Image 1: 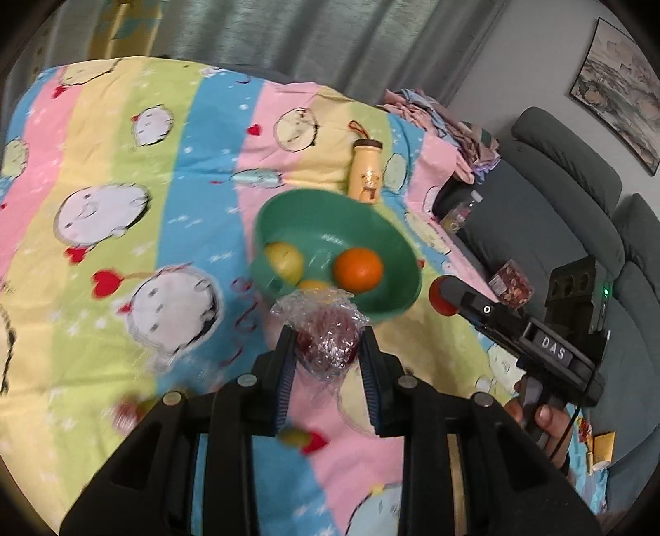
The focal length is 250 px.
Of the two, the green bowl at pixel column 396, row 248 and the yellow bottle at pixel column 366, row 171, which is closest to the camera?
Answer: The green bowl.
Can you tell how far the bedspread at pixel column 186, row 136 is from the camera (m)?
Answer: Around 0.349 m.
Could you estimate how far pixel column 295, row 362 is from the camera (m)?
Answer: Around 0.108 m.
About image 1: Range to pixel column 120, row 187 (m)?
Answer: Around 0.286 m.
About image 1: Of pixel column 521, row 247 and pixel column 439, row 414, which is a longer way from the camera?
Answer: Pixel column 521, row 247.
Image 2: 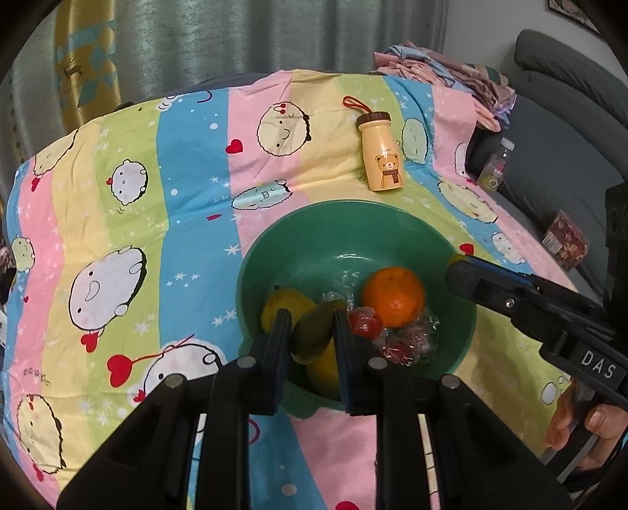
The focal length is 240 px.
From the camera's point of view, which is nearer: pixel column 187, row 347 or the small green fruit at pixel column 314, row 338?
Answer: The small green fruit at pixel column 314, row 338.
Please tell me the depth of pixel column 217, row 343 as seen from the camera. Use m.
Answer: Around 0.222 m.
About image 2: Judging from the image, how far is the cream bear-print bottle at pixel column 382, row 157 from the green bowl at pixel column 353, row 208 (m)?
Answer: Around 0.173 m.
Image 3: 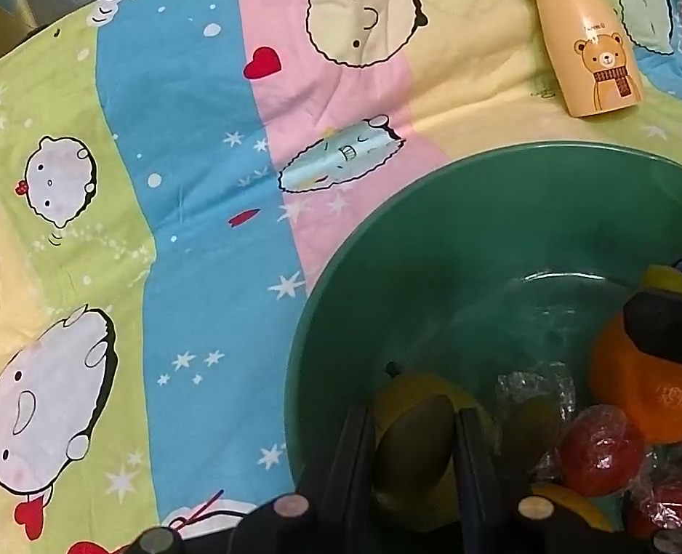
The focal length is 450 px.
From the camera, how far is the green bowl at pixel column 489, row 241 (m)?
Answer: Around 0.203 m.
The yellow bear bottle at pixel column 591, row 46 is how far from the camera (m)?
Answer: Around 0.262 m.
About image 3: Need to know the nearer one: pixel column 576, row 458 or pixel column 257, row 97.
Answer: Pixel column 576, row 458.
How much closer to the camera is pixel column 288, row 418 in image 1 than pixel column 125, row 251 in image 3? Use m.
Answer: 0.157 m.
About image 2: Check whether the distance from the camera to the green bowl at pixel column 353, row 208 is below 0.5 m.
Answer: Yes.
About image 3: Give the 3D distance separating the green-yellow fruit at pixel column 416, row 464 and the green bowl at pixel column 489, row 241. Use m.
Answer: Around 0.129 m.
